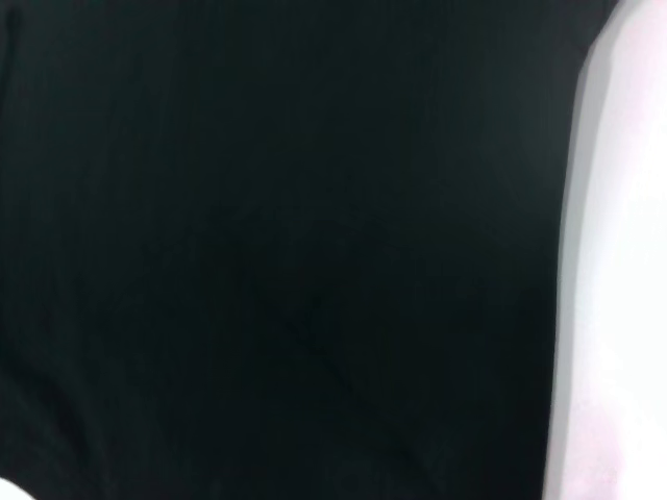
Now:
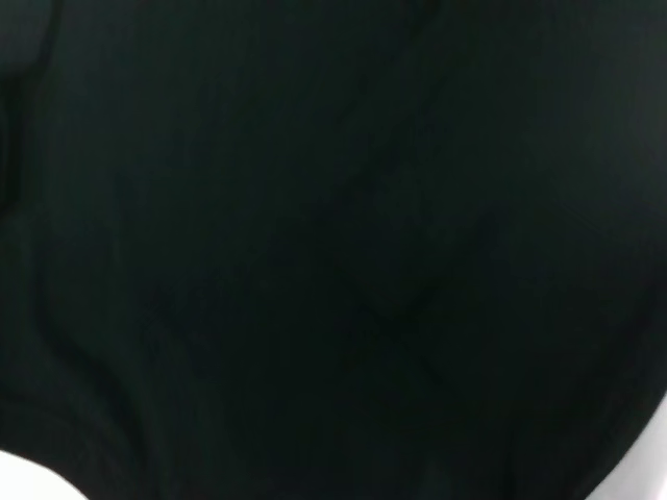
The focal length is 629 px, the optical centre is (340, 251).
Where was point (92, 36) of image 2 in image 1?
[35, 85]
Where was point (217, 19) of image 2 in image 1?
[143, 64]
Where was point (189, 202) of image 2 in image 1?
[122, 229]
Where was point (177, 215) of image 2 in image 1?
[113, 241]
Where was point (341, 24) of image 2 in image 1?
[248, 65]
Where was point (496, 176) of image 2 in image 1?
[377, 190]
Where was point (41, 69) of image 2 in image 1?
out of view
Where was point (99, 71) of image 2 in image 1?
[42, 116]
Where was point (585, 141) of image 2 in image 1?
[444, 156]
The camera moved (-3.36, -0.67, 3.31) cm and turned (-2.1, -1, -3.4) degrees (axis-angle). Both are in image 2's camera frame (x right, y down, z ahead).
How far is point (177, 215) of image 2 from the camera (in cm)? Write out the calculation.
Same point in image 1: (113, 241)
Lens distortion: small
Without the rotation = (113, 241) rotated by (2.1, 1, 3.4) degrees = (127, 205)
Disparity in x = 127 - 177 = -50 px
Pixels from centre = 127 - 340 = -213 px
Depth = (focal length · move right - pixels from centre · move ahead) / disparity = (629 · (-3.36) - (-213) · 3.31) / (-50) = (-2113.44 - (-705.03)) / (-50) = -1408.41 / (-50) = 28.2 cm
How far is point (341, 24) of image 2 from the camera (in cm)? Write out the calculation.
Same point in image 1: (248, 65)
Lens distortion: small
Without the rotation = (248, 65) rotated by (2.1, 1, 3.4) degrees = (270, 35)
Disparity in x = 270 - 341 = -71 px
Pixels from centre = 270 - 340 = -70 px
Depth = (focal length · move right - pixels from centre · move ahead) / disparity = (629 · (-3.36) - (-70) · 3.31) / (-71) = (-2113.44 - (-231.7)) / (-71) = -1881.74 / (-71) = 26.5 cm
